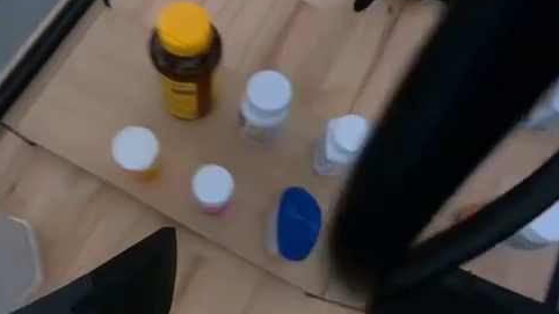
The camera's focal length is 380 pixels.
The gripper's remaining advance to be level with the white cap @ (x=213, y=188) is 235 millimetres.
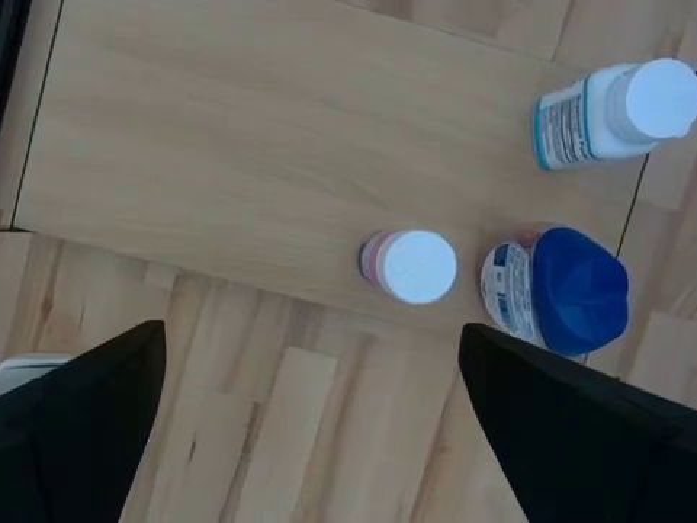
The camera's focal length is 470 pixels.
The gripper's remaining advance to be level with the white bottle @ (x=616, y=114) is 155 millimetres.
